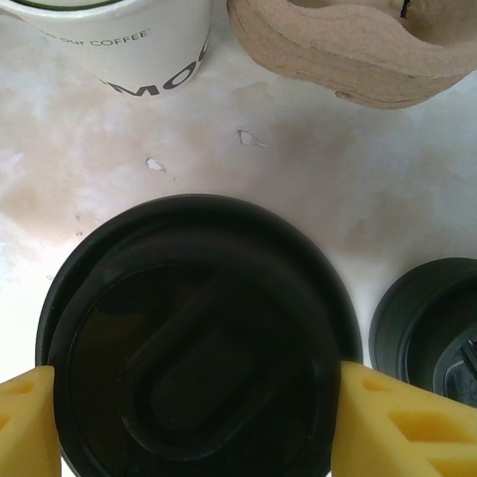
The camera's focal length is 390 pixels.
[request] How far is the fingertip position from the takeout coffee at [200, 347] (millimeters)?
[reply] It measures 13 mm.
